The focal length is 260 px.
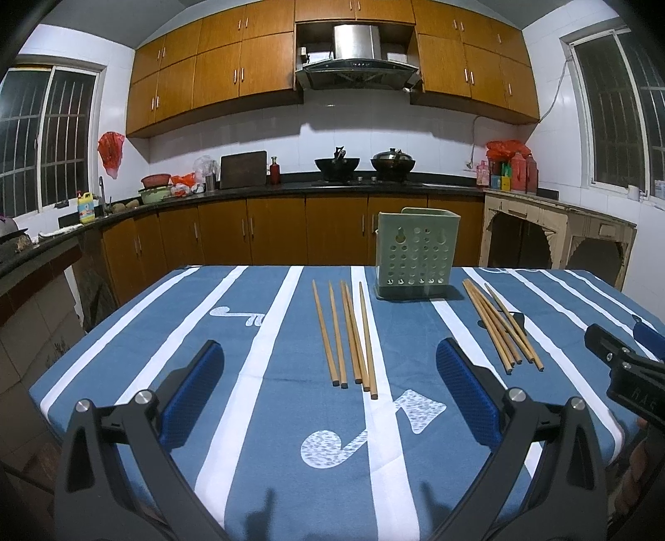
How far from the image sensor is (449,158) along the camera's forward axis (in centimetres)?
185.3

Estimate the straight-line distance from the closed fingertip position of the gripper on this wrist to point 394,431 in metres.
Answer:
0.127

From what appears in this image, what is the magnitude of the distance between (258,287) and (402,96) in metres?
2.056

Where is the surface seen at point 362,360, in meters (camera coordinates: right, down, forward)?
(0.034, 0.098, 0.268)

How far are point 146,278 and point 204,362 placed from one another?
6.114 ft

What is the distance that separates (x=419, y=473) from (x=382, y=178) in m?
1.794

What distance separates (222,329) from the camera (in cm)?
33.3

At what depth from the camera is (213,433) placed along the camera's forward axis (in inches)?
6.88

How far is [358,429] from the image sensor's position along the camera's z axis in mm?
189

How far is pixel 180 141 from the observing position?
187.8 cm

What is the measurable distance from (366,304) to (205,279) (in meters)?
0.340

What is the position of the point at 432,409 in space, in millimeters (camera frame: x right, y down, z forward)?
(94, 129, 202)

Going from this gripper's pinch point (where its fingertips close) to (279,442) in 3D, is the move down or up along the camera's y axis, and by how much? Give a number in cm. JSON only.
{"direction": "down", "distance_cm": 10.7}

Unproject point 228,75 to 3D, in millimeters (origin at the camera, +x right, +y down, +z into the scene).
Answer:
(-766, -1457, 1361)

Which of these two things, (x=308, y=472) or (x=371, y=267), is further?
(x=371, y=267)

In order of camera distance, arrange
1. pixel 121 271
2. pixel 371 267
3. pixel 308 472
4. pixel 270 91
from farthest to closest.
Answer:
pixel 270 91, pixel 121 271, pixel 371 267, pixel 308 472

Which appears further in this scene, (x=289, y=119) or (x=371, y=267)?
(x=289, y=119)

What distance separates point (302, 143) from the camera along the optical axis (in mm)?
1886

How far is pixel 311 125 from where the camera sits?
1.830m

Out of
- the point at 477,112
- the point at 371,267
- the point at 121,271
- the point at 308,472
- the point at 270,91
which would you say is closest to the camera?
the point at 308,472

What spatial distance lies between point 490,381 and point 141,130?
8.622 ft

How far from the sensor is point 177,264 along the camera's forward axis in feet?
5.567

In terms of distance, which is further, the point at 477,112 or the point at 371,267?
the point at 477,112

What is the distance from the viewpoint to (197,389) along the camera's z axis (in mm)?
81

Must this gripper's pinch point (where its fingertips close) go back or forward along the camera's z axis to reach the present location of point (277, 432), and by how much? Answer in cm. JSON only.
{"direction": "forward", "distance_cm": 5.4}

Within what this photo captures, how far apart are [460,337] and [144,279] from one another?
1872 millimetres

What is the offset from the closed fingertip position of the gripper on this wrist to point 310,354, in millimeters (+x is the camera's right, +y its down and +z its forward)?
(-25, 63, 158)
